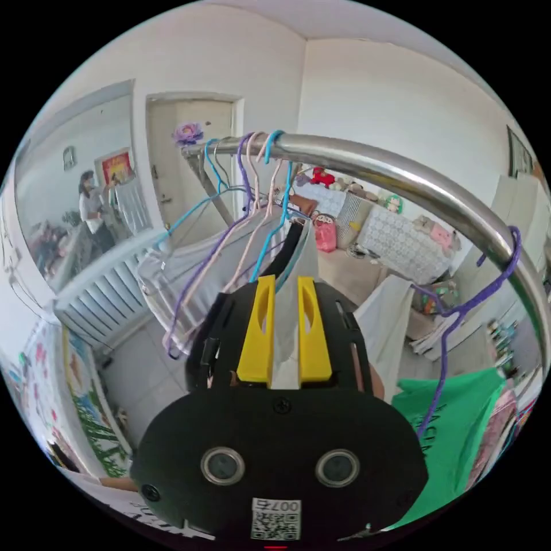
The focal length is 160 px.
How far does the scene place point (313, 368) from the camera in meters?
0.061

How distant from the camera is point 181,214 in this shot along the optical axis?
122.2 cm

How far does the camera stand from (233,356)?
6.6cm

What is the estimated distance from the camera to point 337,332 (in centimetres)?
7.5

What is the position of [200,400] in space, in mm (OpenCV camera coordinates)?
(-27, 41, 44)

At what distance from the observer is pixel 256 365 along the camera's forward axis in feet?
0.207

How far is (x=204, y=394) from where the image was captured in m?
0.046

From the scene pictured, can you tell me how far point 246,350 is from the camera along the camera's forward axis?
6.9 cm

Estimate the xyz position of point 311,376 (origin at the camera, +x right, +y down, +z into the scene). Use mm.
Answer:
(14, 38, 58)

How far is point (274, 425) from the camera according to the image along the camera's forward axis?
1.52 inches

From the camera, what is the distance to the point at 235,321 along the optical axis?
82 millimetres

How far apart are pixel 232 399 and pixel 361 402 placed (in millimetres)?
45

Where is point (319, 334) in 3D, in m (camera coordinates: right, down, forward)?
(0.021, 0.025, 0.074)
